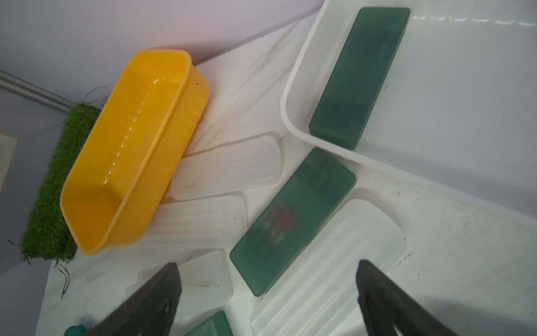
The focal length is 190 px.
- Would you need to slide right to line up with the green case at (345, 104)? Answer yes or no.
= yes
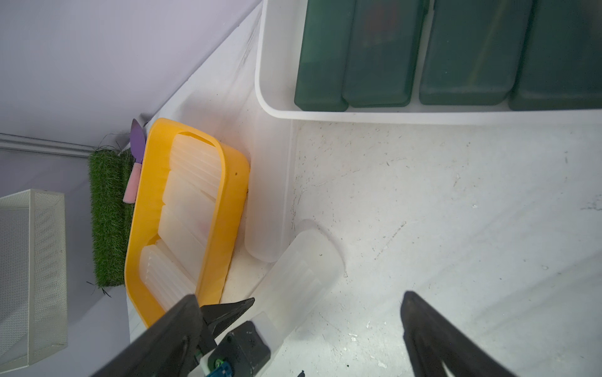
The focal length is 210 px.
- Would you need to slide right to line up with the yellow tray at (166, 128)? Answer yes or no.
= no
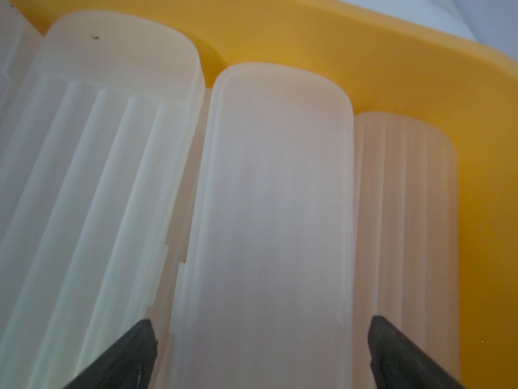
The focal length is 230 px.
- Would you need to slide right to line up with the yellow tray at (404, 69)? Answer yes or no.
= yes
